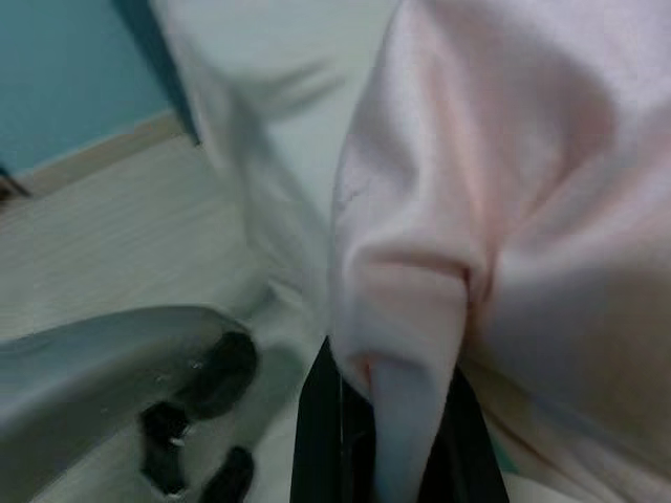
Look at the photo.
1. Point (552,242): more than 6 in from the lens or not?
No.
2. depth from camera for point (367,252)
About 0.06 m.
